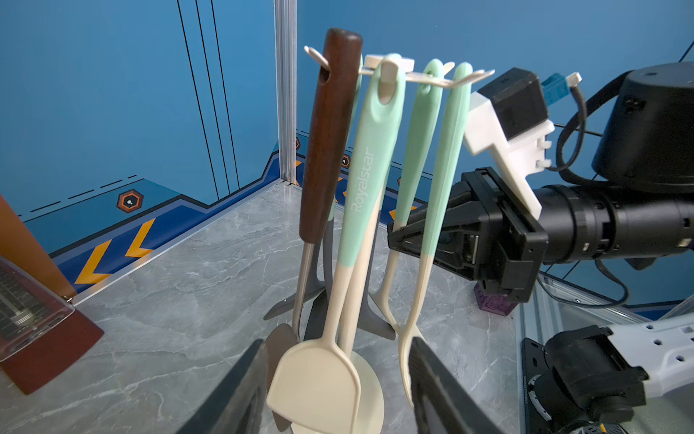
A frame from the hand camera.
Which way must you shift to be aligned with the spatula at pixel x=362, y=188: left or right?
(A) left
(B) right
Answer: B
To point the jaws dead-on at the dark wooden-handled utensil at pixel x=330, y=131, how much should they move horizontally and vertically in the gripper's frame?
(A) left: 1 cm and down: 7 cm
(B) left: 1 cm and up: 7 cm
Answer: B
How far from the camera would you say the dark wooden-handled utensil at pixel x=330, y=131 is?
(A) 22 cm
(B) 38 cm
(C) 13 cm
(D) 66 cm
Answer: C
